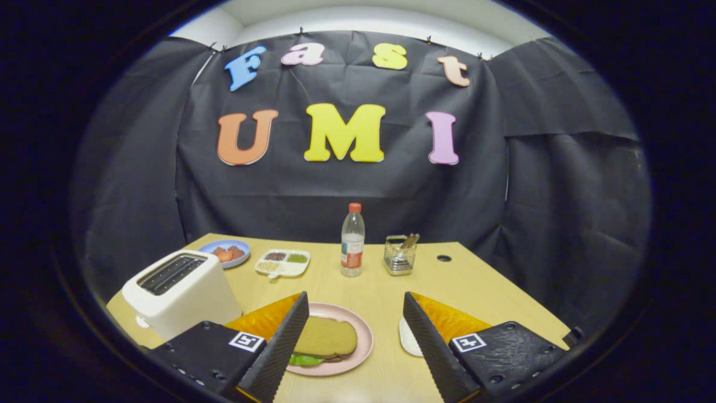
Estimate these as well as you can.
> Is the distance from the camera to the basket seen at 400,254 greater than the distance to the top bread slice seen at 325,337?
yep
